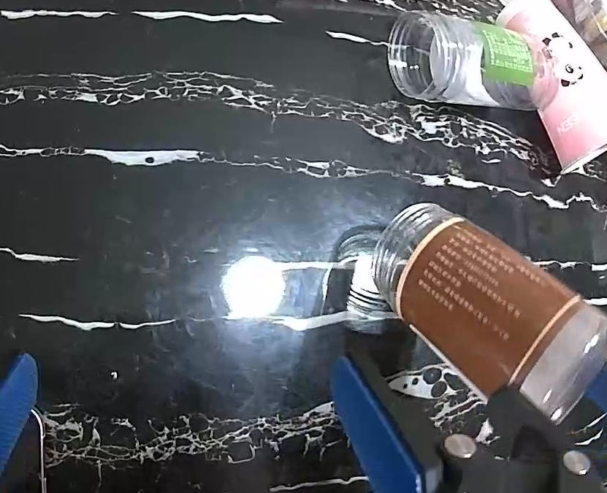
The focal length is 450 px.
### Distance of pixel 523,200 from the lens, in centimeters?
31.7 cm

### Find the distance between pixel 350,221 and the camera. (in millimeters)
256 mm

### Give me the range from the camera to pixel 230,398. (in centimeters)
21.3 cm

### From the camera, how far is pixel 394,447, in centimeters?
8.9 cm

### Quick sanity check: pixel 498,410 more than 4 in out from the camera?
Yes

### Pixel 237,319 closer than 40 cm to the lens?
Yes

